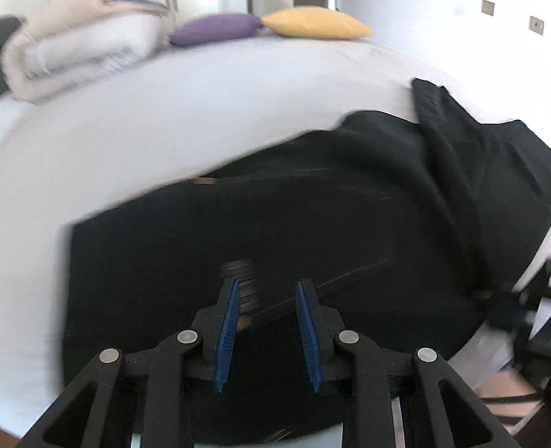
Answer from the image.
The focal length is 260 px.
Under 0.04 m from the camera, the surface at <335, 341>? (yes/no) no
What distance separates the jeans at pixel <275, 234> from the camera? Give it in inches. The range from the camera to the jeans at pixel <275, 234> is 7.1 in.
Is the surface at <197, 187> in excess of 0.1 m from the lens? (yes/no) yes
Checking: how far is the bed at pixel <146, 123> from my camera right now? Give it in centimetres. The camera is separated from the bed at pixel <146, 123> by 37.6 cm.
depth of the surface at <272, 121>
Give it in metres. The surface at <272, 121> has a depth from the camera of 0.356 m.
